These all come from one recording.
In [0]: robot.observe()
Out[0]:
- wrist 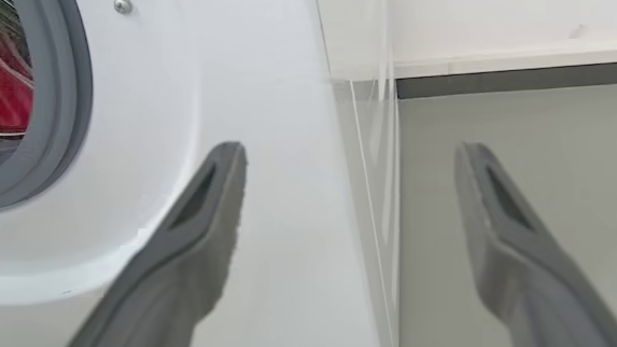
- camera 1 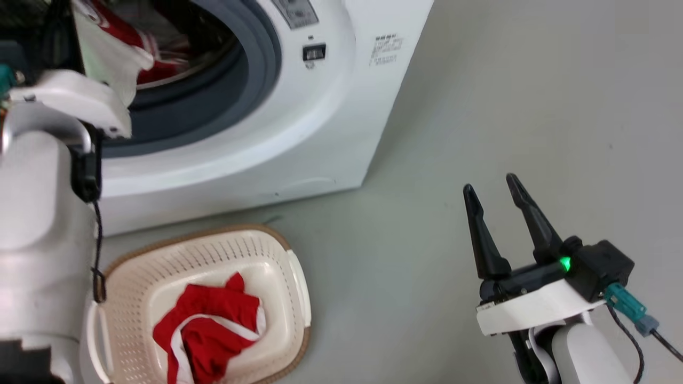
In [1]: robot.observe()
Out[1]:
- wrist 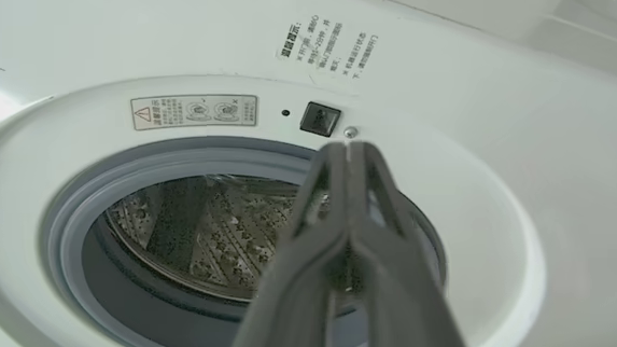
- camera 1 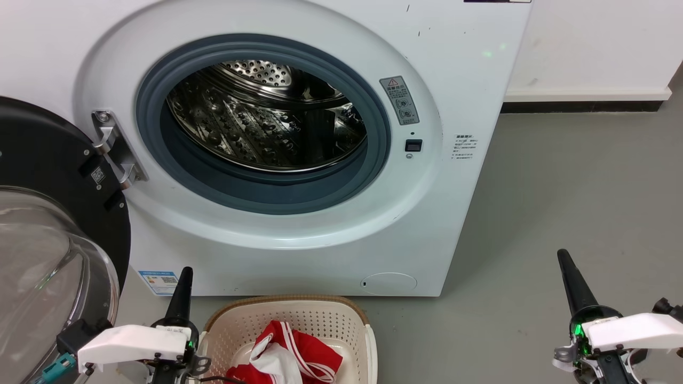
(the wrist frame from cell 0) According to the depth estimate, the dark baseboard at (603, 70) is 85.9 centimeters from the camera.
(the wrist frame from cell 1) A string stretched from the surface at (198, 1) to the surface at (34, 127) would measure 16.2 centimeters.
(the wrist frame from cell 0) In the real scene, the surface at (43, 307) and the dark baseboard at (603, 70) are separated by 87.5 centimeters, point to point.
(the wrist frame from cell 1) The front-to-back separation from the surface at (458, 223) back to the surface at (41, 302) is 10.7 centimeters.
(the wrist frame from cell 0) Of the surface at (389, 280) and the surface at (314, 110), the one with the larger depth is the surface at (389, 280).
